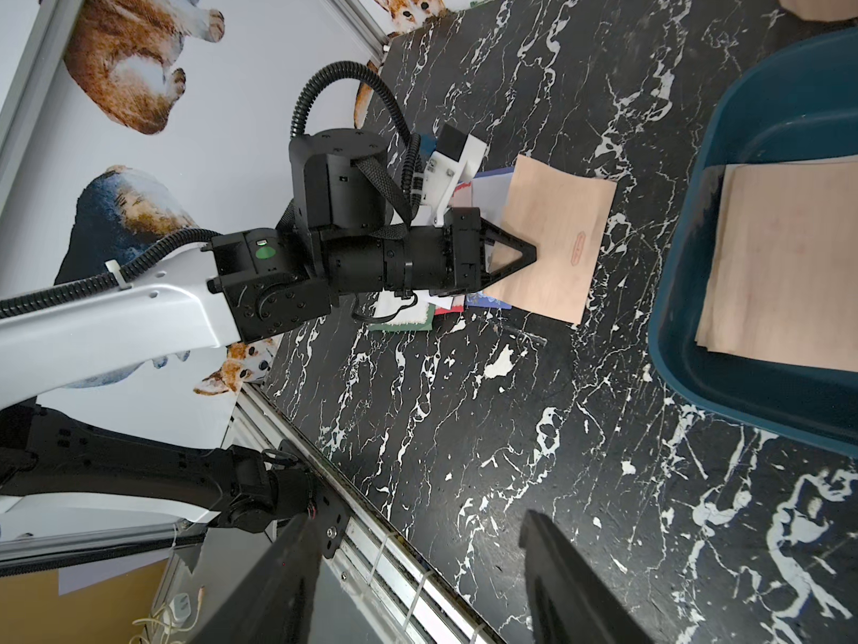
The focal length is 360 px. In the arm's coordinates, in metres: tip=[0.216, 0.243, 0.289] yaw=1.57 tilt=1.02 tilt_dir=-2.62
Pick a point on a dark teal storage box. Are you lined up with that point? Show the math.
Dark teal storage box: pixel (828, 90)
Spot straight below the gripper: (635, 493)
Gap right in the picture ~ 0.174 m
Gap up in the picture ~ 0.251 m
Picture right, in the arm's axes = (cos(yaw), sin(yaw)) = (cos(1.57), sin(1.57)) = (0.001, 1.000)
Picture up, in the arm's axes = (-sin(yaw), cos(yaw)) = (-1.000, 0.001)
Move = gap right * picture right + gap up * picture up = 0.174 * (0.001, 1.000) + 0.251 * (-1.000, 0.001) = (-0.251, 0.174) m
Goal = tip + move = (0.216, 0.243) + (-0.251, 0.174) = (-0.035, 0.417) m
Distance to move = sqrt((-0.251)**2 + 0.174**2) = 0.305 m
Lined up (within 0.02 m)? 0.305 >= 0.02, so no
